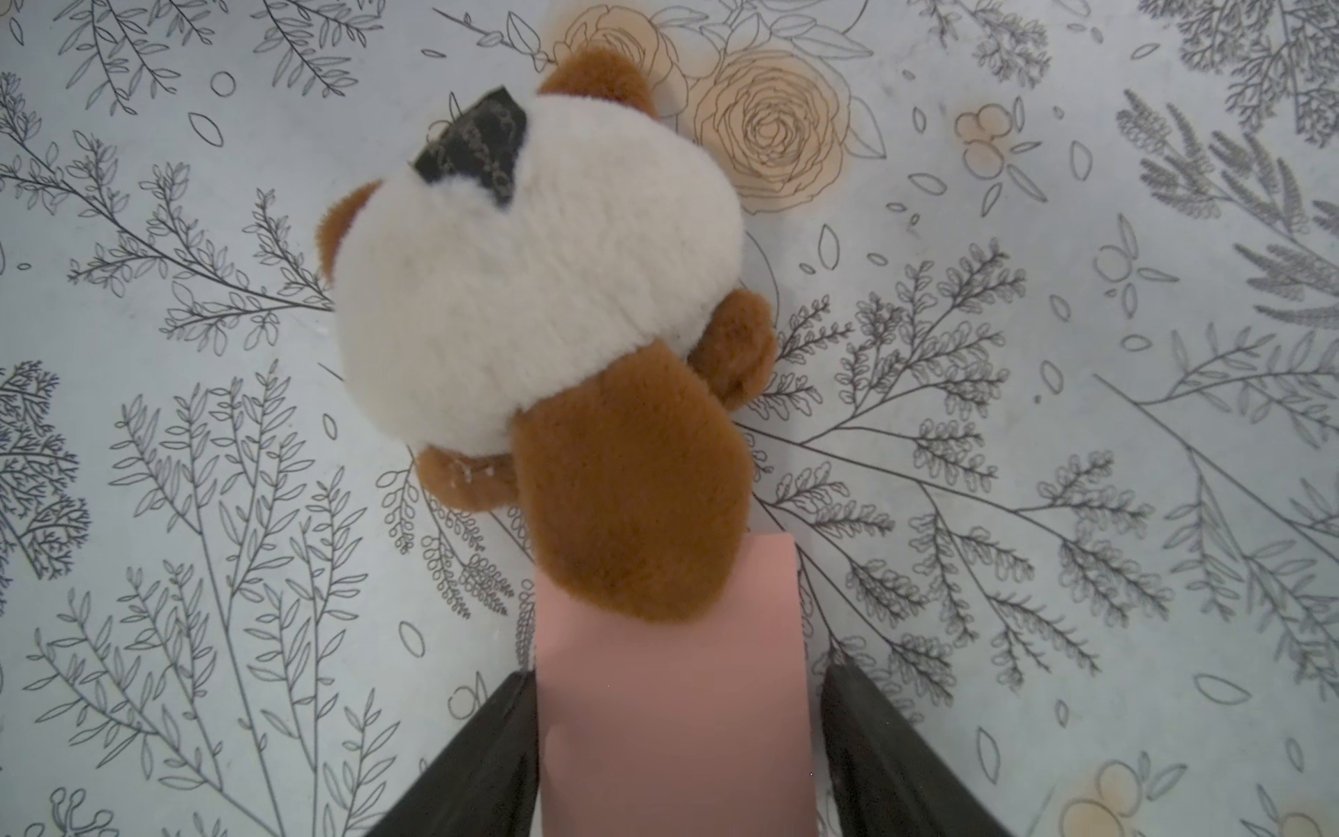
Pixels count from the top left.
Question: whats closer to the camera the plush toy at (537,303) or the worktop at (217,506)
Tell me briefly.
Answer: The plush toy.

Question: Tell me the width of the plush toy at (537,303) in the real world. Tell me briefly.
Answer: It measures about 70 mm.

